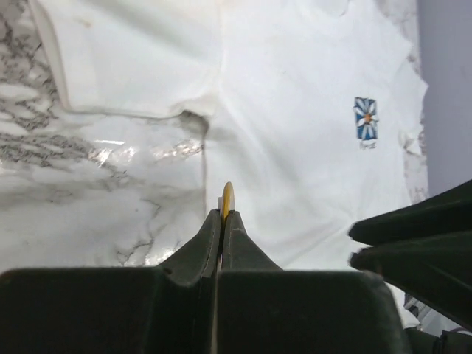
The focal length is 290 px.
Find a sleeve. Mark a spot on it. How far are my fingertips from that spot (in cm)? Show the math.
Where the fingertips would meet: pixel (225, 216), depth ≈ 14.9 cm
Sleeve: pixel (143, 58), depth ≈ 23.3 cm
Forward = object depth - fingertip depth = 23.3 - 14.9 = 8.4 cm
Right of the fingertips ≈ -7.0 cm
Down from the fingertips ≈ -11.8 cm
Distance = sqrt(forward^2 + right^2 + down^2) = sqrt(8.4^2 + (-7.0)^2 + (-11.8)^2) = 16.1 cm
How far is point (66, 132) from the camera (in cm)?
19.6
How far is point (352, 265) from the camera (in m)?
0.17
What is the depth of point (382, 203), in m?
0.52
